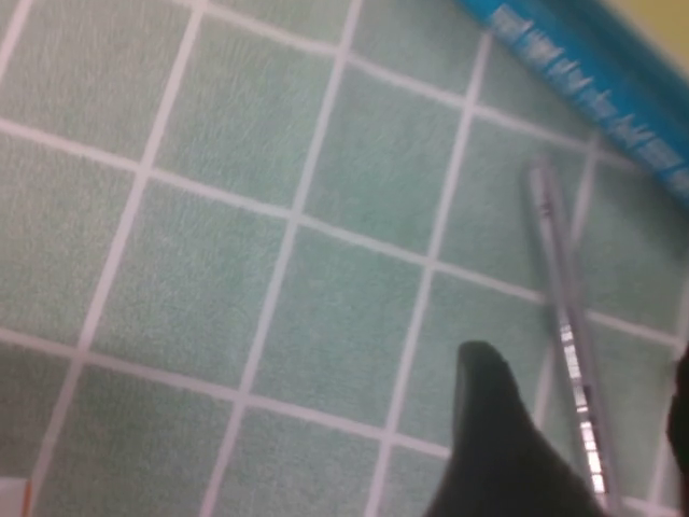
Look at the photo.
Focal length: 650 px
Query: Tell me how far into the scene the pen at (564, 323) sits, measured from the camera. Measure in inches.
Result: 7.4 in.
Query: Looking at this photo, what's the depth of the book at (581, 66)? Measure in inches.
Result: 7.2 in.
Query: What's the 3D distance the book at (581, 66) to the surface at (663, 79)? Measure in inches.
Result: 0.9 in.
Query: Please report the distance between the lens and the tabletop at (214, 214). Measure in inches.
Result: 6.7 in.
Query: For this image, determine the depth of the surface at (81, 166). Measure in inches.
Result: 6.5 in.
Query: How far are the tabletop at (214, 214) and the surface at (81, 166) from each other? Measure in inches.
Result: 1.4 in.
Query: Is the surface at (98, 279) in front of the surface at (496, 399), as seen from the camera?
Result: No.
